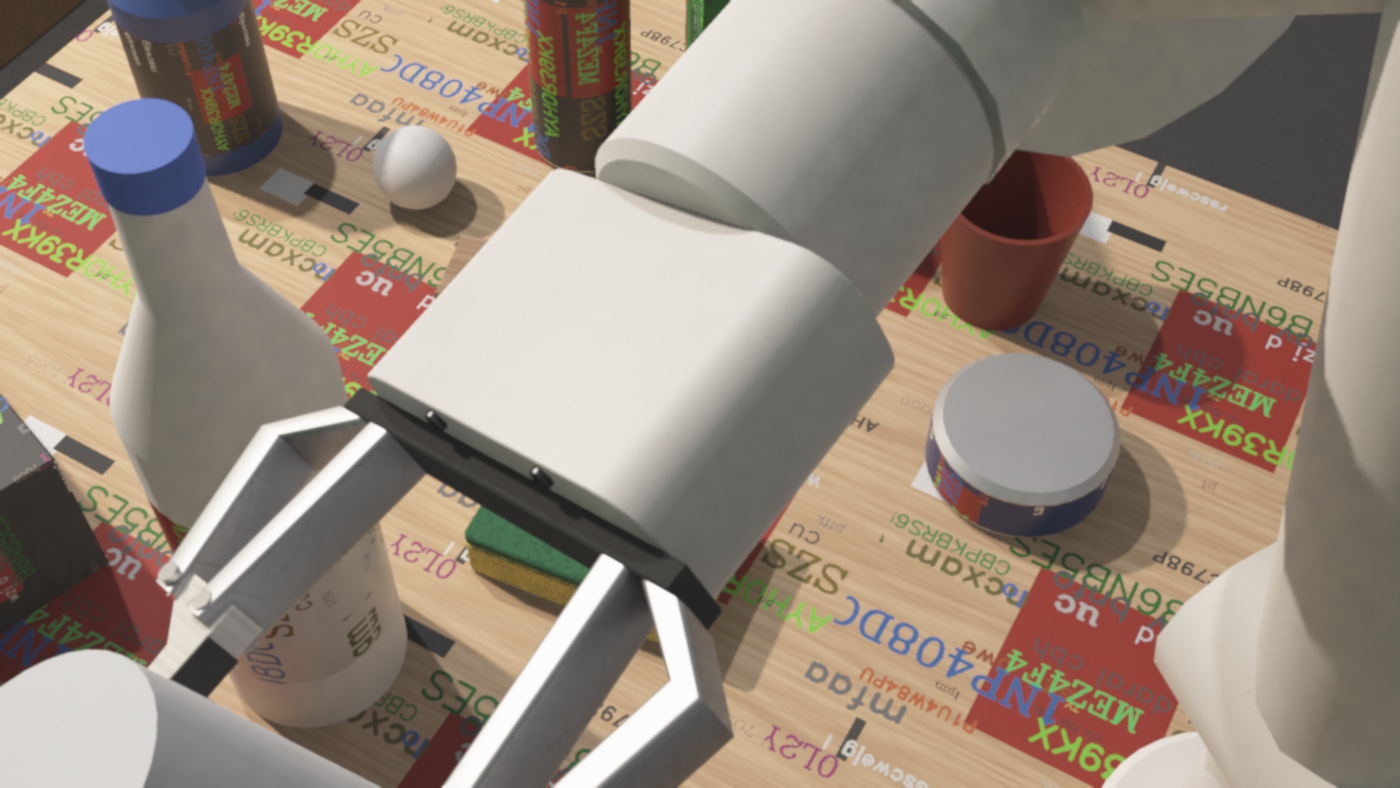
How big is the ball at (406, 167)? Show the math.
Physical span ≈ 4.2 cm
Edges: (373, 167), (456, 167)
Apparent span = 456 − 373 = 83 px
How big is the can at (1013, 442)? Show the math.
Physical span ≈ 8.2 cm
Edges: (932, 415), (1110, 475)
Apparent span = √((1110 − 932)² + (475 − 415)²) = 188 px
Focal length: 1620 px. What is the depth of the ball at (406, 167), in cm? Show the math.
Distance from the camera = focal length × physical span ÷ apparent span = 1620 × 4.2 ÷ 83 = 82.0 cm
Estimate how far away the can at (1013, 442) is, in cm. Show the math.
Distance from the camera = focal length × physical span ÷ apparent span = 1620 × 8.2 ÷ 188 = 70.7 cm
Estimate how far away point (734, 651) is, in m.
0.698
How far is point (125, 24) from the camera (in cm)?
78.8
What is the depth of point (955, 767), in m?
0.668
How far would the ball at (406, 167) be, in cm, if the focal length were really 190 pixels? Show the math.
Distance from the camera = focal length × physical span ÷ apparent span = 190 × 4.2 ÷ 83 = 9.6 cm
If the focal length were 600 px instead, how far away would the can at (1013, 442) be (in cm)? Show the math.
Distance from the camera = focal length × physical span ÷ apparent span = 600 × 8.2 ÷ 188 = 26.2 cm
